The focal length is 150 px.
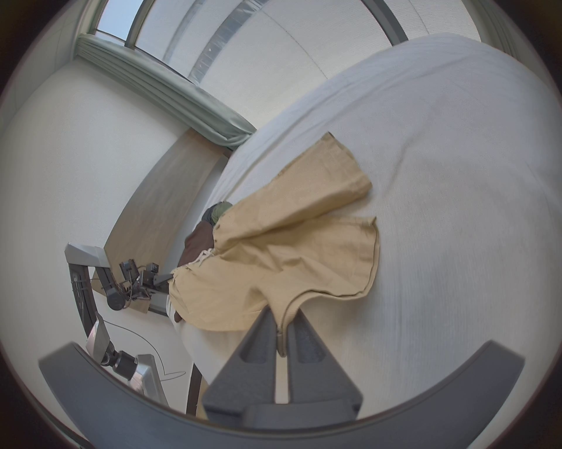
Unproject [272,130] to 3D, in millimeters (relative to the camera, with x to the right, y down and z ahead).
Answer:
(-48, -551, 797)

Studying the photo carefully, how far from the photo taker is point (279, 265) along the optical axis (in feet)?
0.774

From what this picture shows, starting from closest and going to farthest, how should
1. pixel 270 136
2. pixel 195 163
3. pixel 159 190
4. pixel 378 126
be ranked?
pixel 378 126, pixel 270 136, pixel 159 190, pixel 195 163

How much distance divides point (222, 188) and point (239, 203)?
1.563ft

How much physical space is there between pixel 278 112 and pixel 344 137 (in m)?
1.075

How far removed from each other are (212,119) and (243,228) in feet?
4.095

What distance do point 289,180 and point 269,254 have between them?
17.2 centimetres

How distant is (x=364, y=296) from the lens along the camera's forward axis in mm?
149

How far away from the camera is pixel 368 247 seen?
0.568 ft

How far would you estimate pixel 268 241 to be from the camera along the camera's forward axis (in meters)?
0.294

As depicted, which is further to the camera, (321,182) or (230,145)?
(230,145)

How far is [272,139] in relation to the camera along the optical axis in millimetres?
686

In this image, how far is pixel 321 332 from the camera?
16.2cm

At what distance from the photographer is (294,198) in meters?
0.276

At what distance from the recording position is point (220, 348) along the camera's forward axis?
265 mm

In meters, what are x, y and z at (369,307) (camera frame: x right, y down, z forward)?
(0.099, 0.091, 0.141)

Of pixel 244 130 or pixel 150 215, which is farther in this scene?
pixel 244 130

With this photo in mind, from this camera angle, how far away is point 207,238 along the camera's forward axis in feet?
1.805

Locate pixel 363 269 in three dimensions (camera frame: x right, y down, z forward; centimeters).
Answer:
(10.1, 5.4, 16.7)

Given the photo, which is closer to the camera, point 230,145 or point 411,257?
point 411,257

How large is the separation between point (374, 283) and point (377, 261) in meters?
0.026

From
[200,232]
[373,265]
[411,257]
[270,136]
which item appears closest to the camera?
[411,257]

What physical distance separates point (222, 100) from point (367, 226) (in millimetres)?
1483
